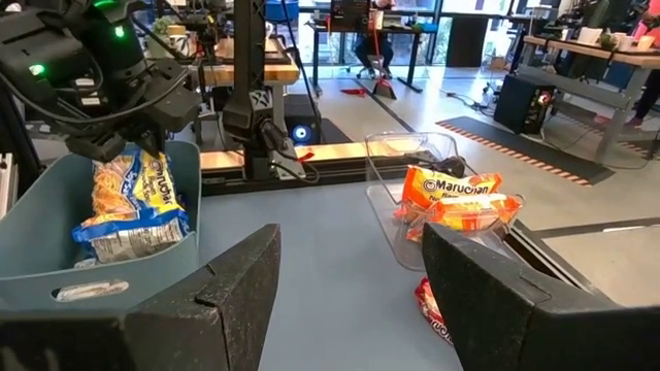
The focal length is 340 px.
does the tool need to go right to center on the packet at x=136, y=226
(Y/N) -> N.
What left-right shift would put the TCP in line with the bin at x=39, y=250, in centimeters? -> 32.8 centimeters to the left.
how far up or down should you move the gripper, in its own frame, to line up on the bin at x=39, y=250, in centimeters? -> 14.3 centimeters down.
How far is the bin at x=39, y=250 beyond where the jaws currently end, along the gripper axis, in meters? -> 0.220 meters.
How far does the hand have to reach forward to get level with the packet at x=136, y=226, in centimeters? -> 22.0 centimeters.
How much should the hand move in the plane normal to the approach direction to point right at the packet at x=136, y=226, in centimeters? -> 21.4 centimeters to the left, then 11.2 centimeters down.
